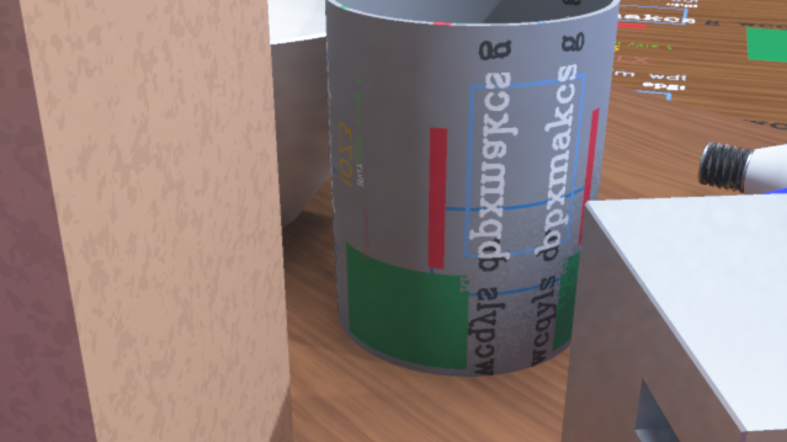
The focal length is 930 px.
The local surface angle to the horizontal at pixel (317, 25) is 67 degrees.
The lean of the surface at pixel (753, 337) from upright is 90 degrees.
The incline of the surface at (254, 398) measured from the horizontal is 90 degrees.
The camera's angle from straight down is 65 degrees.
